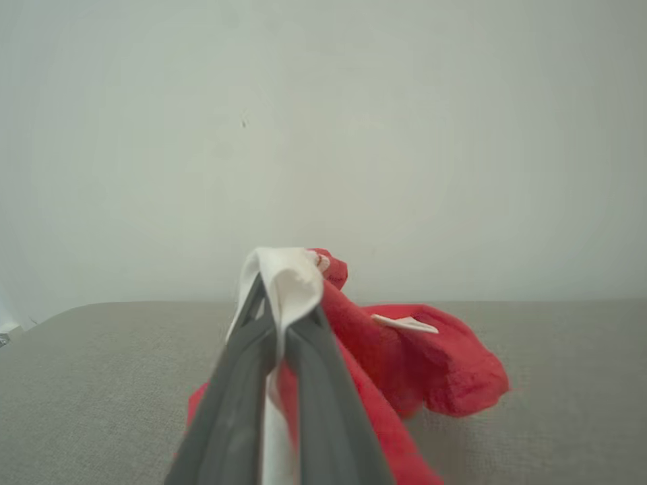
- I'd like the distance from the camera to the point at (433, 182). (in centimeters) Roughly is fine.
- 52 centimeters
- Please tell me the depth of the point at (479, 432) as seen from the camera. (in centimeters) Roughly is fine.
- 22 centimeters
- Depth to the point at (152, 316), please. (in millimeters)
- 460 millimeters
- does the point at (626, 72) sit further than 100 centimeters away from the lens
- No
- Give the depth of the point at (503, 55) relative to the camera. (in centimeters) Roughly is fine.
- 45 centimeters
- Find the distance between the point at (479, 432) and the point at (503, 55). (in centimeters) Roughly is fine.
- 45 centimeters
